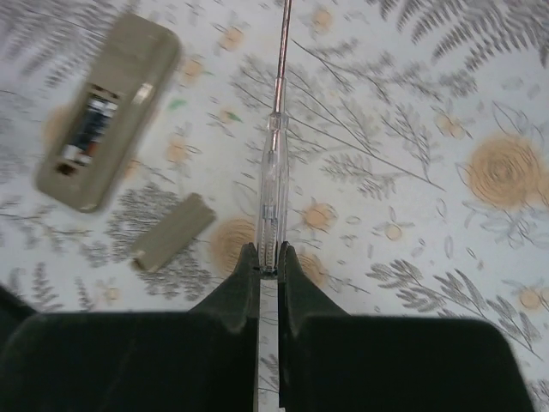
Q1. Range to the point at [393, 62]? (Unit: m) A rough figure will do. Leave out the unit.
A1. 0.22

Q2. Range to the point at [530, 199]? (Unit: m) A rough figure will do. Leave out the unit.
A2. 0.20

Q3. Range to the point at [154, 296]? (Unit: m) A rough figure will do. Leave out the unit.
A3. 0.22

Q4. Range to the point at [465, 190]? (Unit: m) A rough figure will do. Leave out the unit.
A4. 0.21

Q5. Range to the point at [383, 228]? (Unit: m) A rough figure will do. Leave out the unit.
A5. 0.21

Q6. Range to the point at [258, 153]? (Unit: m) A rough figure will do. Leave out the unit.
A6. 0.22

